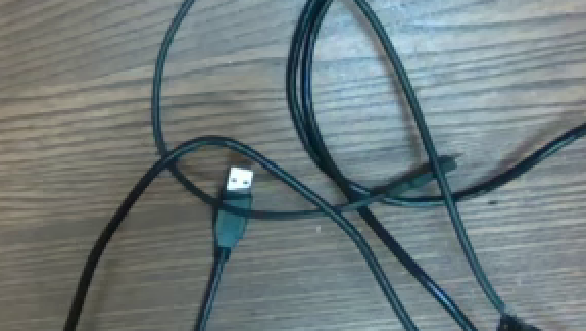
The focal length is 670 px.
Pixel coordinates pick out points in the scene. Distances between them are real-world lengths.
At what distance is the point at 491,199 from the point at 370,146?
2.45 inches

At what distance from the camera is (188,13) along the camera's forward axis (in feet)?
1.08

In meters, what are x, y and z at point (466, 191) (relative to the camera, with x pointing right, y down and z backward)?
(0.081, 0.011, -0.340)

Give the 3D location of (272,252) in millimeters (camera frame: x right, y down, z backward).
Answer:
(-12, 43, -343)

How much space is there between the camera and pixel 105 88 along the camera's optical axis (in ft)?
1.09

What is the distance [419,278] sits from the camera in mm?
345

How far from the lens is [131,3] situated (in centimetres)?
32.8

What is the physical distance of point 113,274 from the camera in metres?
0.34

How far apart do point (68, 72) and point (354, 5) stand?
149 mm

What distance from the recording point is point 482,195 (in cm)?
34.2

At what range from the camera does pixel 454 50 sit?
1.099 ft

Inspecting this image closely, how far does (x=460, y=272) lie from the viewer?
1.136 ft

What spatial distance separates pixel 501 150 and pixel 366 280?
0.09 m

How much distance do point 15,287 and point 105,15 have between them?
153 mm
